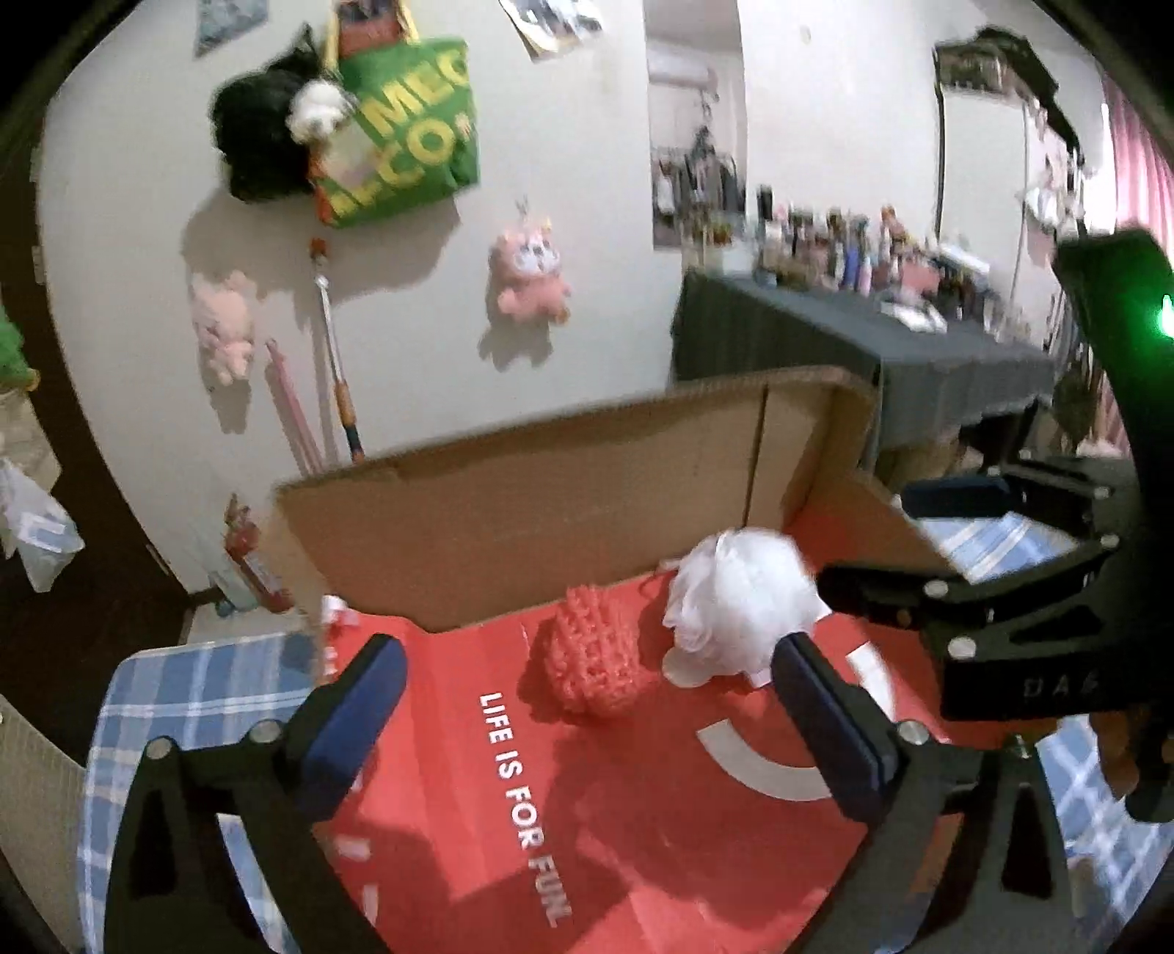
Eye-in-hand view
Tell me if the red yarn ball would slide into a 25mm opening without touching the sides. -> No
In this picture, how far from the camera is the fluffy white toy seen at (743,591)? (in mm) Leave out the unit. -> 222
